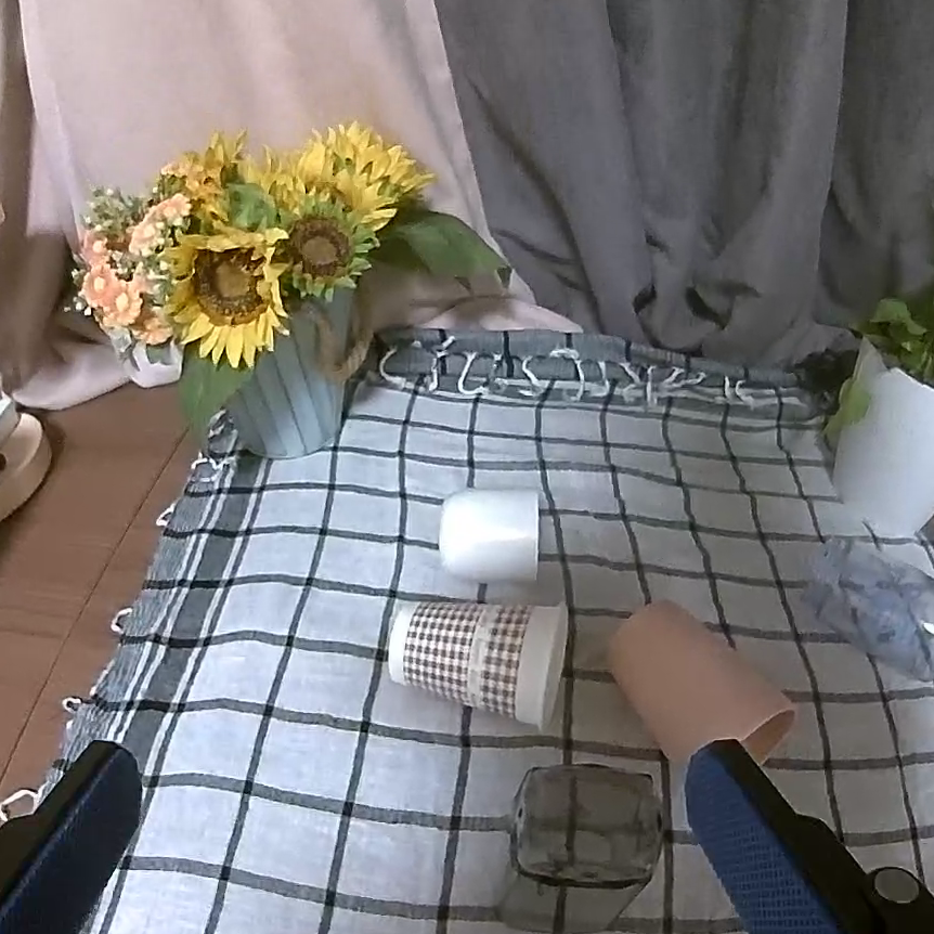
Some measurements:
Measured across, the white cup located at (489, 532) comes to 6.5 cm.
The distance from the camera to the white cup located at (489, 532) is 42.5 cm.
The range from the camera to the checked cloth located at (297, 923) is 30.3 cm.
